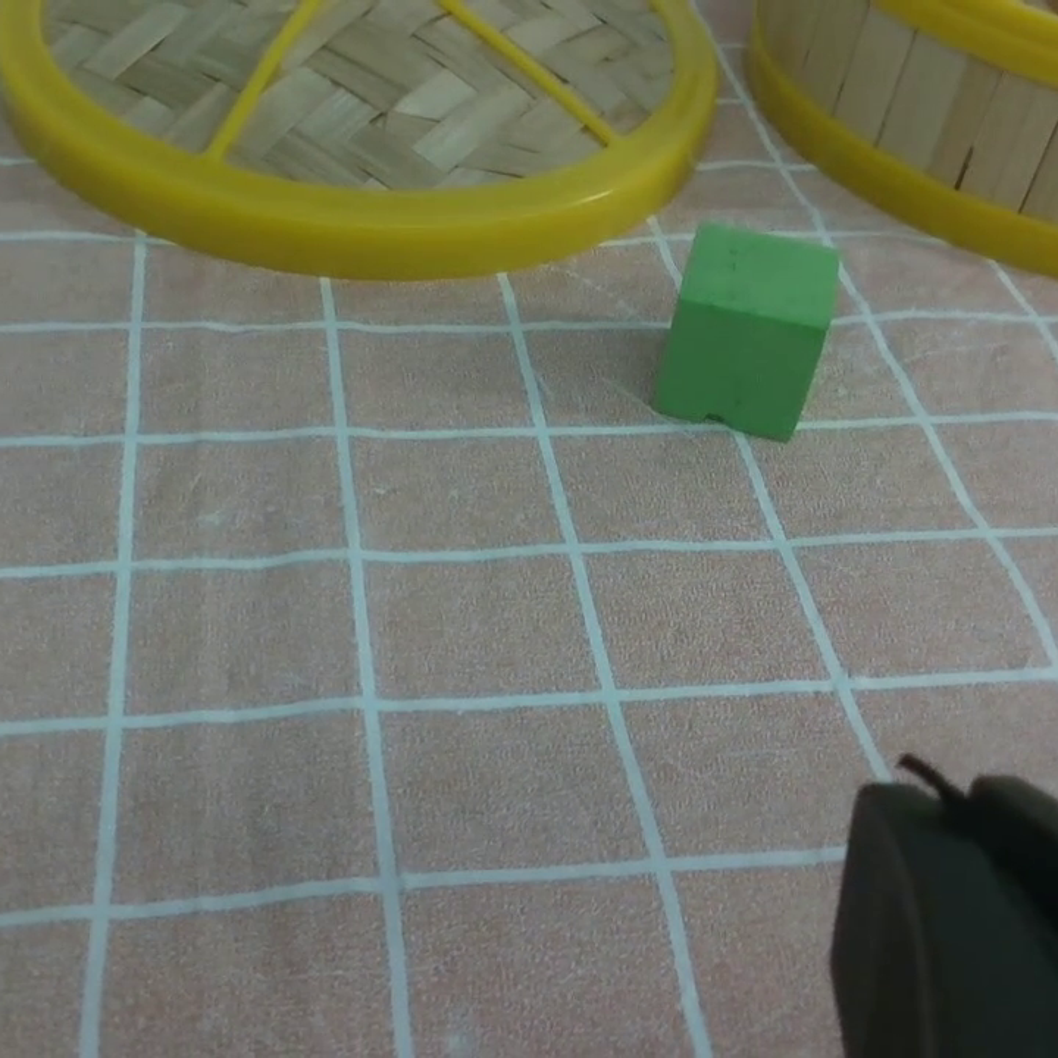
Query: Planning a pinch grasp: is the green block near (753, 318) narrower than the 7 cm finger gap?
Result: yes
